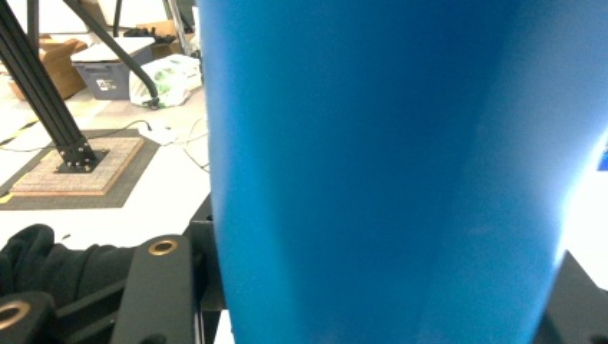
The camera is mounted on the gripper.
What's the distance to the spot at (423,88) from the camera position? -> 0.04 meters
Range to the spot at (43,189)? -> 1.41 meters
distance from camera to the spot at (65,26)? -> 2.99 meters
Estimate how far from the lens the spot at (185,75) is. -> 2.24 meters
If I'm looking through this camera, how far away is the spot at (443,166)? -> 0.05 meters
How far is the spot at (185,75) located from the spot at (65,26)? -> 1.78 meters
